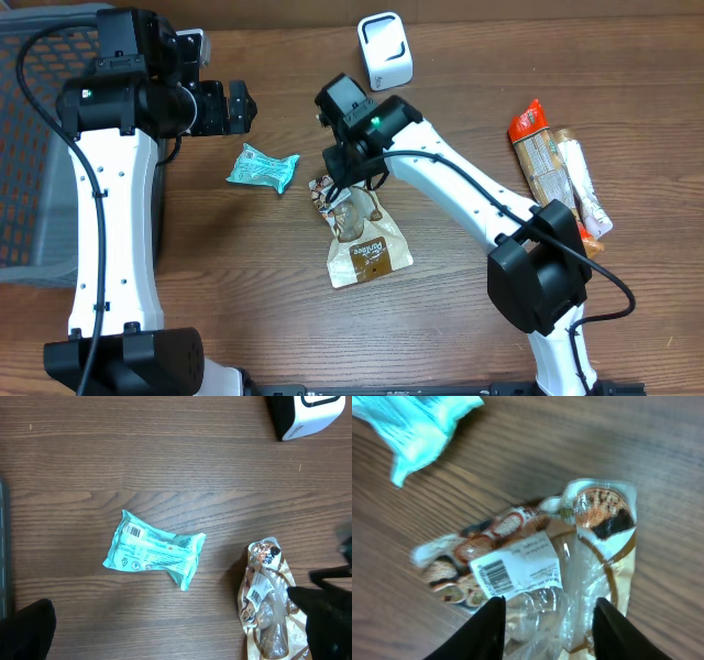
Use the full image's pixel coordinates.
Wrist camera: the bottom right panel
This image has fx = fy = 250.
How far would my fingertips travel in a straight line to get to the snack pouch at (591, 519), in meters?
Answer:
0.083 m
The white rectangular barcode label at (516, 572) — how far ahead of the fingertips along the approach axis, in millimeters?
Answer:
53 mm
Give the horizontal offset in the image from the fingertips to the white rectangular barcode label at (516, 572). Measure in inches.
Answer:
left 0.8 in
